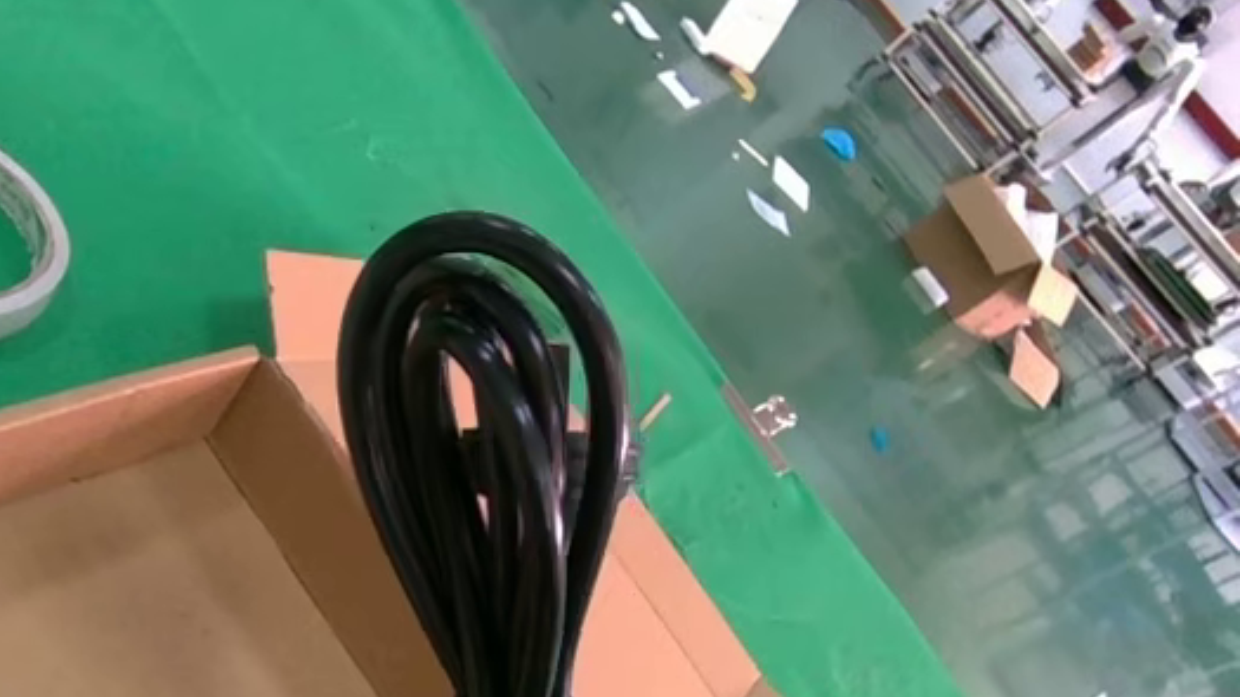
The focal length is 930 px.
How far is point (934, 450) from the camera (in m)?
3.08
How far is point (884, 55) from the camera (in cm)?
541.8
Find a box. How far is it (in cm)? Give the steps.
Location: (969, 242)
Endpoints: (937, 208), (1028, 319)
Apparent size = sqrt((1028 - 937)**2 + (319 - 208)**2) = 144 px
Physical size ~ 57.4 cm
Depth = focal length * physical size / apparent size = 930 * 57.4 / 144 = 370.7 cm
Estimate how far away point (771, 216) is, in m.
3.20
